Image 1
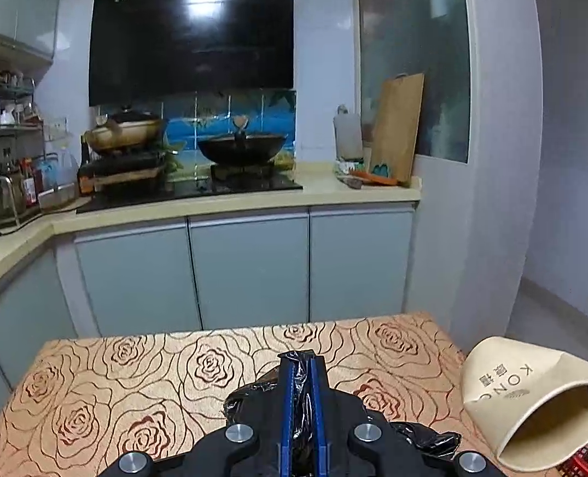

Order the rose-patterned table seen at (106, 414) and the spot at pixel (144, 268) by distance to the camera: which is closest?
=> The rose-patterned table seen at (106, 414) is nearer the lens.
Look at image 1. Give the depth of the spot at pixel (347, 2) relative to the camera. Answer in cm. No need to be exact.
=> The depth is 133 centimeters.
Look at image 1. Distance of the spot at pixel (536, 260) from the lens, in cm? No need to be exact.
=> 194 centimeters from the camera.
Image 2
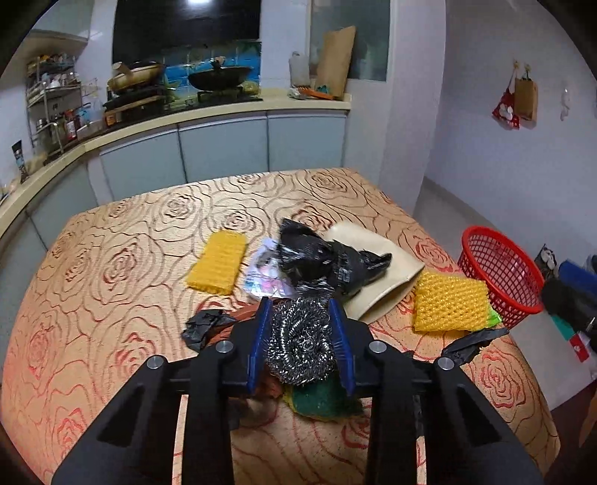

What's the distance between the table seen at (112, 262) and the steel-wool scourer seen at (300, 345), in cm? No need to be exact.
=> Straight line: 28 centimeters.
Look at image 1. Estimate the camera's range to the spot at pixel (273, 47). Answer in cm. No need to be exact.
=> Depth: 124 centimeters.
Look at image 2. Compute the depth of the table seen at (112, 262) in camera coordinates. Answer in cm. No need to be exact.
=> Depth: 23 centimeters.
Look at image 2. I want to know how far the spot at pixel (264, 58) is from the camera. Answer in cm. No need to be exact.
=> The spot at pixel (264, 58) sits about 103 centimeters away.
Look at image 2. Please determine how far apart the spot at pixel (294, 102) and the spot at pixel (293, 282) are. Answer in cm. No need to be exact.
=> About 90 centimeters, straight-line.
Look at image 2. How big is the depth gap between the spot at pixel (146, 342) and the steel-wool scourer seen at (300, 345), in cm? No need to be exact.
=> Roughly 5 centimeters.
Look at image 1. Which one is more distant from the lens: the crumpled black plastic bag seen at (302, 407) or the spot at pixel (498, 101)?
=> That would be the spot at pixel (498, 101).
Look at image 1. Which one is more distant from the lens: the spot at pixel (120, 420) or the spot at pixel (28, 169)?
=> The spot at pixel (28, 169) lies farther out.
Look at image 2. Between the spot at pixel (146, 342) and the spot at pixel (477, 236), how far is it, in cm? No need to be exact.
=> approx 52 centimeters
